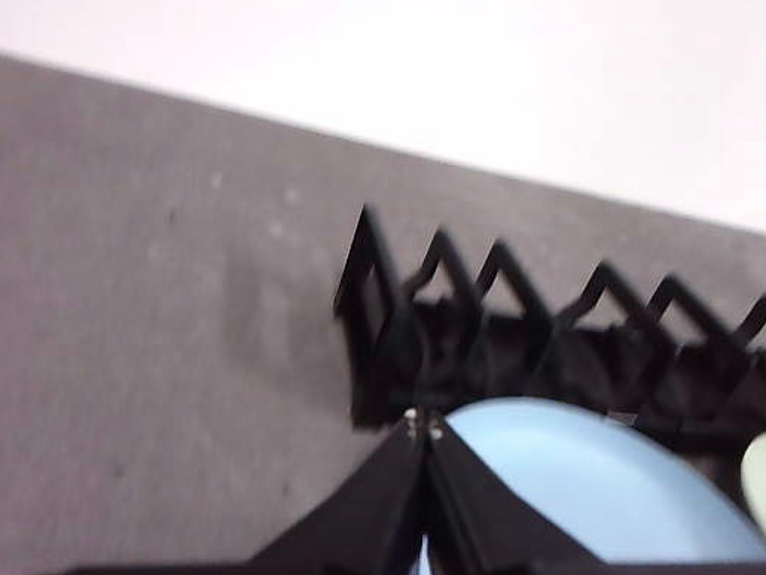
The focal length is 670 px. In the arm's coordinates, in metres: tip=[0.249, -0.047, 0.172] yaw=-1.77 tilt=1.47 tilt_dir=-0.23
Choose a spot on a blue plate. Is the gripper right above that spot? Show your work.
Blue plate: at (598, 478)
Where the gripper would land: below the picture
Offset right in the picture ≈ 0.153 m
Offset up in the picture ≈ 0.200 m
Picture right, in the arm's axes = (cos(yaw), sin(yaw)) = (cos(-1.77), sin(-1.77)) = (-0.198, -0.980)
Picture up, in the arm's axes = (-sin(yaw), cos(yaw)) = (0.980, -0.198)
Move = offset right · picture right + offset up · picture up = 0.153 · (-0.198, -0.980) + 0.200 · (0.980, -0.198) = (0.166, -0.190) m
New position = tip + move = (0.249, -0.047) + (0.166, -0.190) = (0.415, -0.237) m
Distance to move = √(0.166² + (-0.190)²) = 0.252 m
Lined up (within 0.02 m)? 0.252 ≥ 0.02, so no
